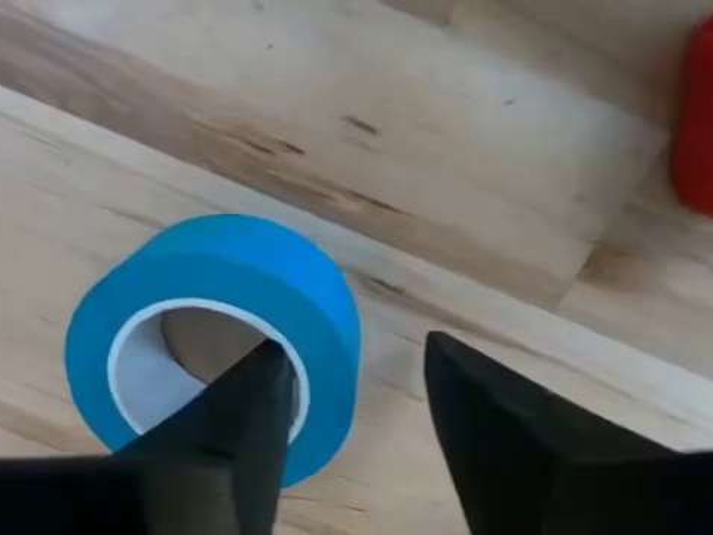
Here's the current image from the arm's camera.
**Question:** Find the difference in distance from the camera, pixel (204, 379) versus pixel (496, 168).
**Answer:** 0.020 m

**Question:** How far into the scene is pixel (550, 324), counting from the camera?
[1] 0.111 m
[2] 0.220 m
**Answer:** 1

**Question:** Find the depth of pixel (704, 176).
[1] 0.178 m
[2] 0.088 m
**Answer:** 2

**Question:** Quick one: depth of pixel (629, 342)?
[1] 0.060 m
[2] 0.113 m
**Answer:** 2

